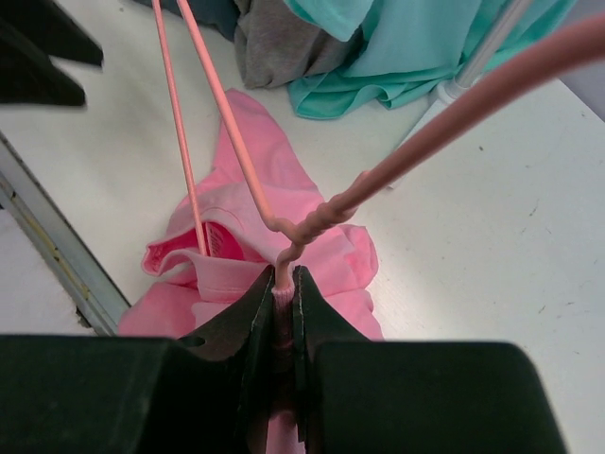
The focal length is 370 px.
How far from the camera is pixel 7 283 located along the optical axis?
1.217ft

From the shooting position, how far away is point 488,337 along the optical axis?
0.439m

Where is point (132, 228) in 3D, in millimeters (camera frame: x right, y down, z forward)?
(-189, -5, 409)

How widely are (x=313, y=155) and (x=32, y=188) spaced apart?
326mm

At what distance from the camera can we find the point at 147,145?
0.443 metres

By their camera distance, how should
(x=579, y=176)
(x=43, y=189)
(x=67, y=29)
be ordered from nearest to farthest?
(x=67, y=29), (x=43, y=189), (x=579, y=176)

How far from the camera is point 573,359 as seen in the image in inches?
17.64

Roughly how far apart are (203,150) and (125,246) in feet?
0.475

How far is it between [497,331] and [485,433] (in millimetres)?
480

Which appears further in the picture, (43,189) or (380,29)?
(43,189)

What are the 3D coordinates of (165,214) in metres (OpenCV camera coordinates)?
(-0.156, -0.021, 0.421)

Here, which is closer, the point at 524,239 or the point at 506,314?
the point at 506,314

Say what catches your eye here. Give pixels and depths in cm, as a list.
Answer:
- table (449,246): 46.7 cm

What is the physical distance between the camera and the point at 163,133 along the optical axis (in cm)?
45.0

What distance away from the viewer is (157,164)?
437 millimetres

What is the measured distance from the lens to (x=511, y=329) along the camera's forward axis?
0.447 metres

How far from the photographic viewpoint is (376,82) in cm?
47.7

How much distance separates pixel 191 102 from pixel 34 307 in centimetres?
29.1
